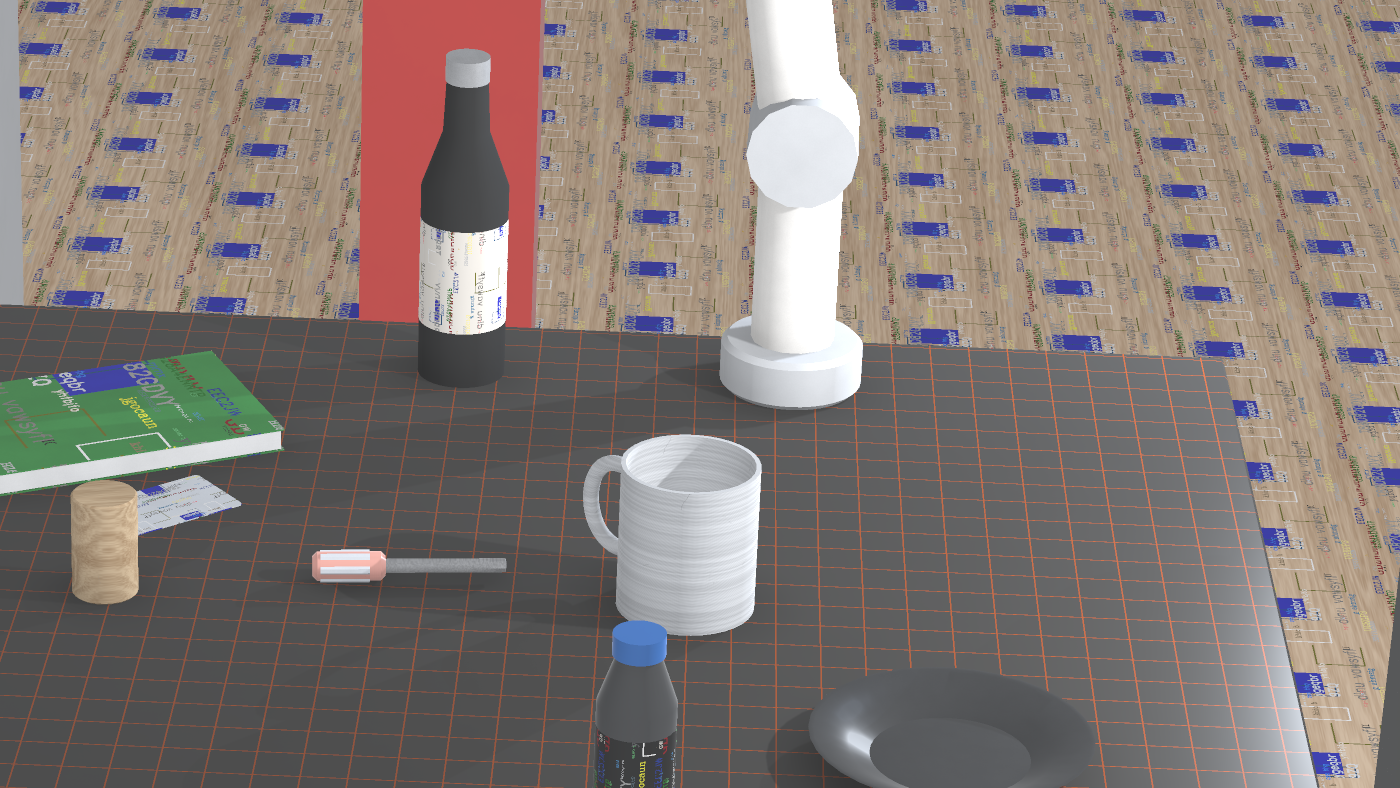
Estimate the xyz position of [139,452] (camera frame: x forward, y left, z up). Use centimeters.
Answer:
(298.1, 36.6, -3.8)

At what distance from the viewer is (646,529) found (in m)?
2.789

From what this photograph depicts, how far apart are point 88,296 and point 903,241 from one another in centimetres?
104.1

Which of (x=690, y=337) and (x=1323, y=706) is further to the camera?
(x=1323, y=706)

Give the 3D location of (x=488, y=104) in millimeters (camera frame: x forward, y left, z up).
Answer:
(3077, 143, 195)

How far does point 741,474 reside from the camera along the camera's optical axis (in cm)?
283.9

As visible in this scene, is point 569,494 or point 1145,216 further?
point 1145,216

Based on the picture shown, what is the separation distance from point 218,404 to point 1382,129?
3.460 meters

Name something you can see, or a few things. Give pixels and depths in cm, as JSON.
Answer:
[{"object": "bottle", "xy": [464, 237], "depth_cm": 308.8}, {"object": "mug", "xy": [682, 531], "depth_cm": 278.0}]

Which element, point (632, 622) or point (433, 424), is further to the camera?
point (433, 424)

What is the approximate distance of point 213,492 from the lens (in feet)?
9.725

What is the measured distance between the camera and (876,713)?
270.8cm

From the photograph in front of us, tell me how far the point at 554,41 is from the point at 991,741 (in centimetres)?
382.8

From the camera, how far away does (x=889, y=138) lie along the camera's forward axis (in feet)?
20.157

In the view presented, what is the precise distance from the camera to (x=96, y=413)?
3.033 meters

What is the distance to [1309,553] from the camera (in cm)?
503.0

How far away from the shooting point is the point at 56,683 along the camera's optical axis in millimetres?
2718

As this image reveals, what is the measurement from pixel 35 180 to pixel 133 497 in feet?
10.283
